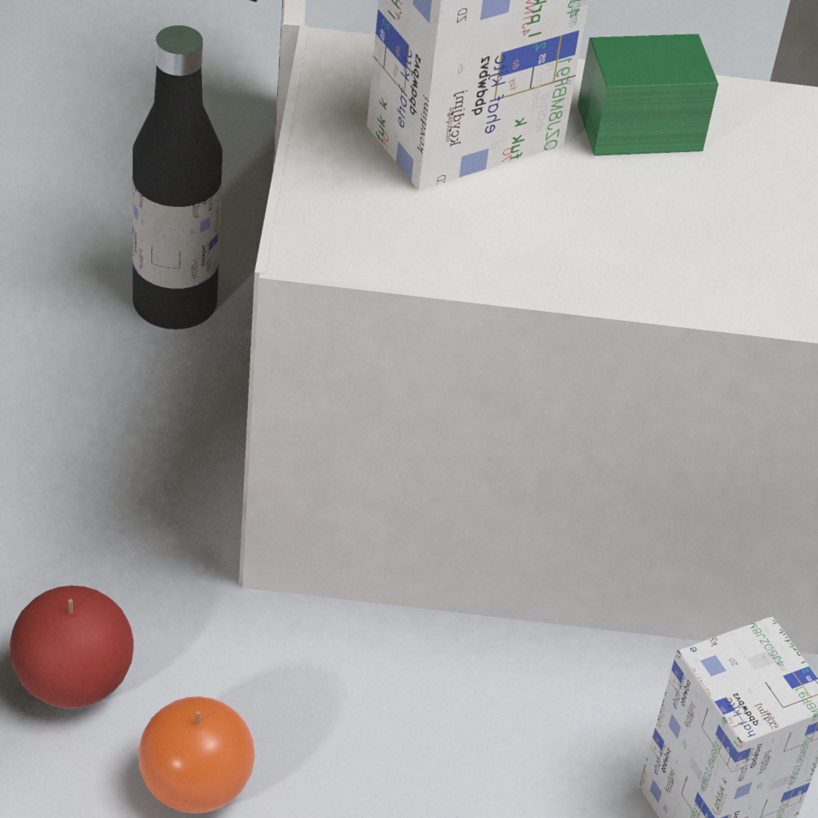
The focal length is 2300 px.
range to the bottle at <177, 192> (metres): 1.52
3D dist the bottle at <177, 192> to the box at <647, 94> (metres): 0.35
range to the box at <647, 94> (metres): 1.33
